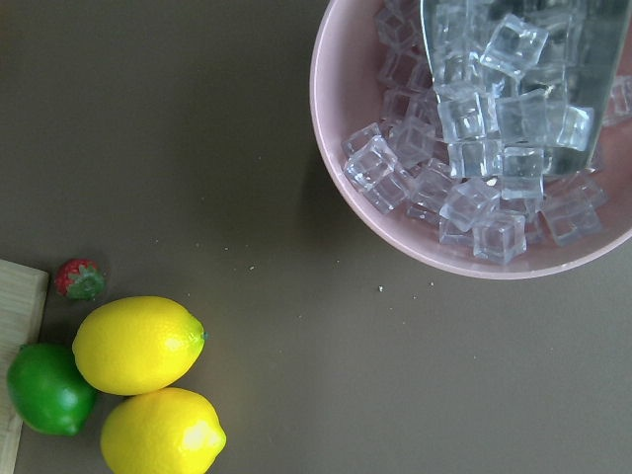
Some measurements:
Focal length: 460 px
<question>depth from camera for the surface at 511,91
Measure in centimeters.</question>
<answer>23.8 centimeters</answer>
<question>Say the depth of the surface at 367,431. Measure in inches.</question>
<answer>13.4 inches</answer>
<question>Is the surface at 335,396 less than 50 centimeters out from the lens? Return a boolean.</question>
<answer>True</answer>
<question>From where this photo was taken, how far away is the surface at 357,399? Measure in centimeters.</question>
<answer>33.9 centimeters</answer>
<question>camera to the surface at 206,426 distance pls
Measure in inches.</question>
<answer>12.1 inches</answer>
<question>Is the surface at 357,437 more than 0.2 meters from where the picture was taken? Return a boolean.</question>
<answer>True</answer>
